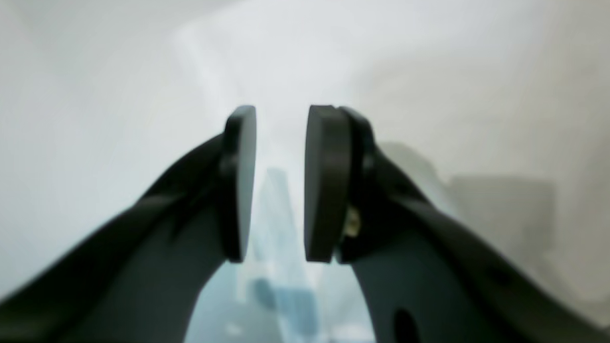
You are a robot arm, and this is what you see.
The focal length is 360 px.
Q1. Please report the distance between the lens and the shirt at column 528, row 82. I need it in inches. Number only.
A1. 7.2

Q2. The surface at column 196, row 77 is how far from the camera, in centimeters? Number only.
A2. 19.4

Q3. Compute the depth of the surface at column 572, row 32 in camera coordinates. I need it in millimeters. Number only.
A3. 179

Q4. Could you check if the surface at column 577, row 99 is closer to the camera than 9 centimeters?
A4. No.

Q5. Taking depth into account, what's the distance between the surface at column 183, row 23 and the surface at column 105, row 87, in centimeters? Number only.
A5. 5.7

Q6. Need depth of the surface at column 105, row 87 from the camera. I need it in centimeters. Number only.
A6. 19.8

